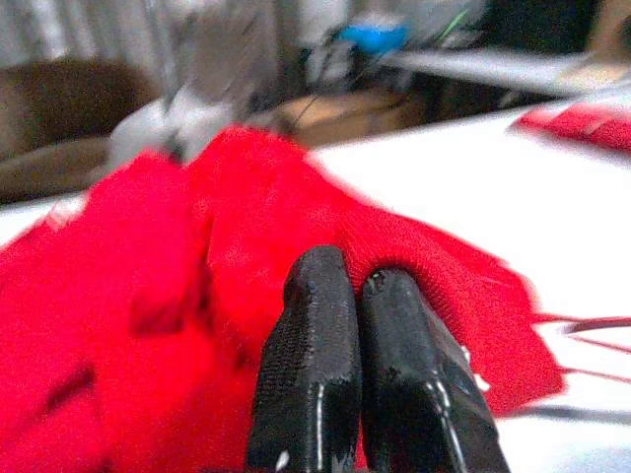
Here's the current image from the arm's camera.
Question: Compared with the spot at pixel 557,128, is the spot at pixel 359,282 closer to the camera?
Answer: yes

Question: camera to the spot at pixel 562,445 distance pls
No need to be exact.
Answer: Roughly 8 inches from the viewpoint.

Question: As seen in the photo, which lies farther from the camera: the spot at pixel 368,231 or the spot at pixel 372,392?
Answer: The spot at pixel 368,231, it's more distant.

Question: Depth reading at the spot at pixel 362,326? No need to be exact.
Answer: The spot at pixel 362,326 sits about 3 inches away.

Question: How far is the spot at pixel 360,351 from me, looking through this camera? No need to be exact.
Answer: The spot at pixel 360,351 sits about 3 inches away.

